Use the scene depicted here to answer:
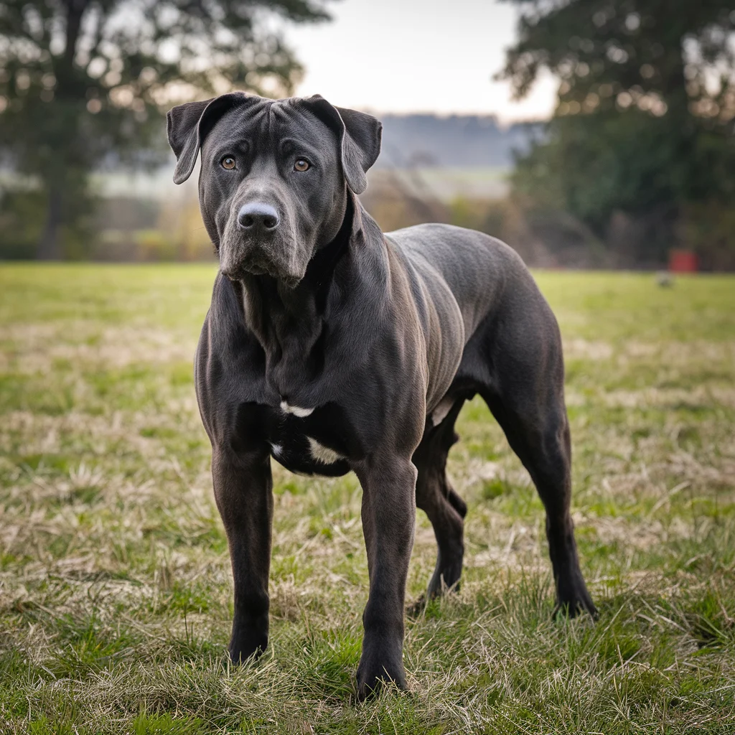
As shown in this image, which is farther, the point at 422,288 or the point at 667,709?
the point at 422,288

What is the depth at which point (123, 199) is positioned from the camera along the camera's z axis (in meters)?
39.3

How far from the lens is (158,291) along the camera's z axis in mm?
17375

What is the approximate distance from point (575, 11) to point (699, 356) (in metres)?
25.2

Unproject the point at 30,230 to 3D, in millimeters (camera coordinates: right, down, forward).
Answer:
(-13217, -5391, 34844)

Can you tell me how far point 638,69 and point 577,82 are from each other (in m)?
2.37

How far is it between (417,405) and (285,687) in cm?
95

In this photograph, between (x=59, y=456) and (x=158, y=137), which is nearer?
(x=59, y=456)

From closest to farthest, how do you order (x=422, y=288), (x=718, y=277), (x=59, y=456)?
(x=422, y=288) < (x=59, y=456) < (x=718, y=277)

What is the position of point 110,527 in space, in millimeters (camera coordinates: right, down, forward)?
(-1256, 785, 4348)

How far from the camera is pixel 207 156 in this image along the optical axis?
2.77 meters

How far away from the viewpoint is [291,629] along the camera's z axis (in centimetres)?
315

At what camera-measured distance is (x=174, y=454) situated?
574cm

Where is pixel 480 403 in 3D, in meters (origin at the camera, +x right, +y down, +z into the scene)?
(0.97, 0.31, 7.62)

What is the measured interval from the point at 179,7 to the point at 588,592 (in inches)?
1236

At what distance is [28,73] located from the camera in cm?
3044

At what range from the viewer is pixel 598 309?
1495 cm

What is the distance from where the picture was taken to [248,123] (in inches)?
107

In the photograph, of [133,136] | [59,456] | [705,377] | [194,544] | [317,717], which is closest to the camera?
[317,717]

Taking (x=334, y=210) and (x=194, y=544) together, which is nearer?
(x=334, y=210)

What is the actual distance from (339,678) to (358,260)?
132 cm

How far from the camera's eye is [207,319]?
3.02 m

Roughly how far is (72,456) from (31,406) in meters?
1.60
